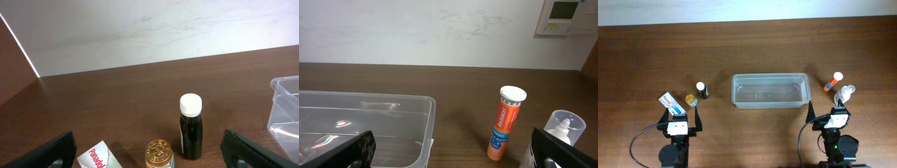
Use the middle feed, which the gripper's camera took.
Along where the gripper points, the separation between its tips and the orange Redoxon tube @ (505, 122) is 104 millimeters.
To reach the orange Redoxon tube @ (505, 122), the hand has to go right.
